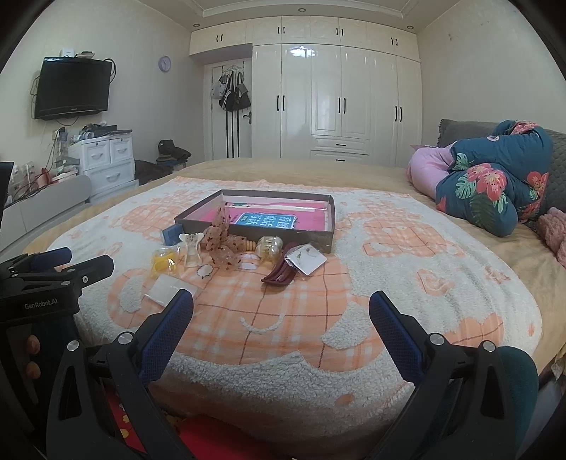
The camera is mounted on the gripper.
The distance between the lens and the spot at pixel column 136, row 134 is 177 cm.
Along the camera's viewing axis, the spot at pixel column 150, row 84 is 172 cm out.
The distance from the camera to the spot at pixel column 284, row 68 is 226 cm.
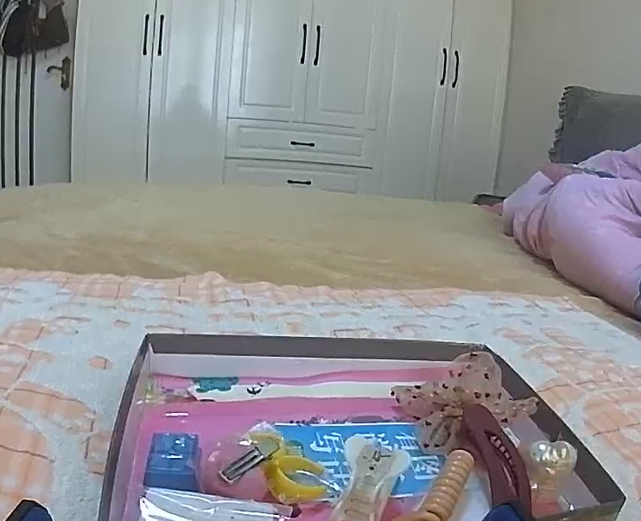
The distance between the lens and the spot at pixel column 383, row 69 is 276 cm.
Along the camera's viewing axis, the spot at pixel column 361, row 8 is 264 cm out.
The distance from the camera to the spot at pixel column 218, row 97 is 260 cm.
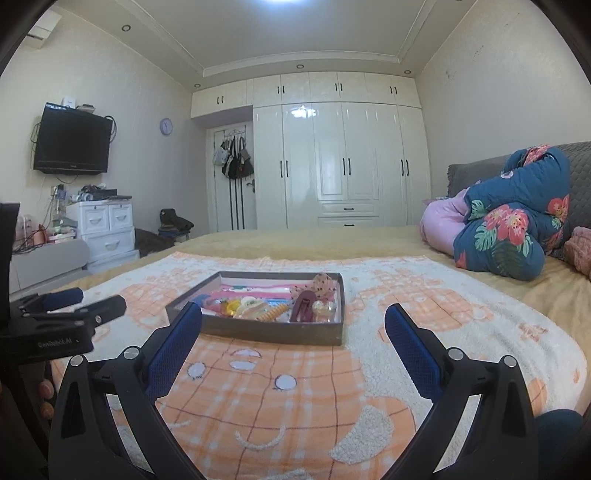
The distance between the lens and the spot at pixel column 236, row 114 is 290 cm.
Along the camera's viewing axis, the spot at pixel column 362, row 164 is 267 cm out.
The distance from the camera to the spot at pixel column 113, row 224 is 130 cm.
